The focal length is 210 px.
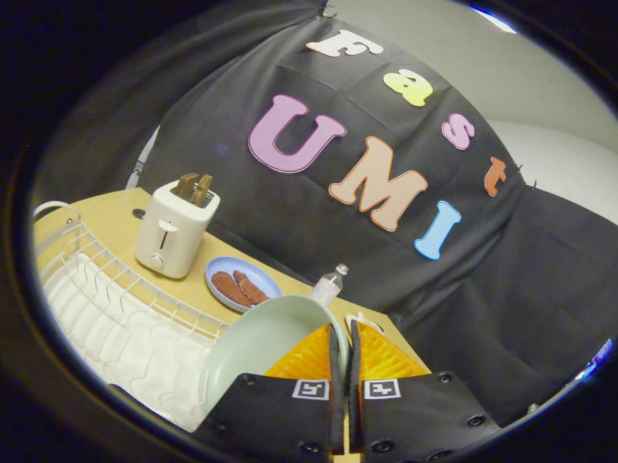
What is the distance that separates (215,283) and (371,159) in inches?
28.45

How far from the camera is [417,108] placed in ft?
2.352

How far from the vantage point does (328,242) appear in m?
0.821

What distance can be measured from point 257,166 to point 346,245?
1.599ft

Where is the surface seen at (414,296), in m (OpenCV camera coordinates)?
(0.511, 0.370, 0.904)

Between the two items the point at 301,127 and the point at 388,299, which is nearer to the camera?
the point at 301,127

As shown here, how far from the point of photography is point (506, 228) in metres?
0.902

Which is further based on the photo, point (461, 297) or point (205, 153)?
point (461, 297)

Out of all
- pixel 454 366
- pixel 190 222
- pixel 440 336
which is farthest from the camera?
pixel 440 336

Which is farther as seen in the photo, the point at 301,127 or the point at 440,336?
the point at 440,336

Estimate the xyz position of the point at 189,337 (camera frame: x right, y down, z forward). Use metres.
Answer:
(-0.220, 0.203, 0.277)

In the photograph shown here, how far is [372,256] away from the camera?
0.854 meters

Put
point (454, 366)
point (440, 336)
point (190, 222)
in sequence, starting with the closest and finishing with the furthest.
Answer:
1. point (190, 222)
2. point (454, 366)
3. point (440, 336)

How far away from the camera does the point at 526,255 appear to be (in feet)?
2.299

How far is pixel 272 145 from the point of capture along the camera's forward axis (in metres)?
0.711

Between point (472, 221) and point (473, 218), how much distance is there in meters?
0.017

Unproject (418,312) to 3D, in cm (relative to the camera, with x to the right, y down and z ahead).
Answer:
(56.1, 49.2, 92.3)

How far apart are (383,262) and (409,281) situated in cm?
17.9

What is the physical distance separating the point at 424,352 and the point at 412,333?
0.169 m

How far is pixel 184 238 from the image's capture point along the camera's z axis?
0.367m

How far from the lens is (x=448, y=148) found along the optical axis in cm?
78.1

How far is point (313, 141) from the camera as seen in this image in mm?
722

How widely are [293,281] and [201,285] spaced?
1.193 ft
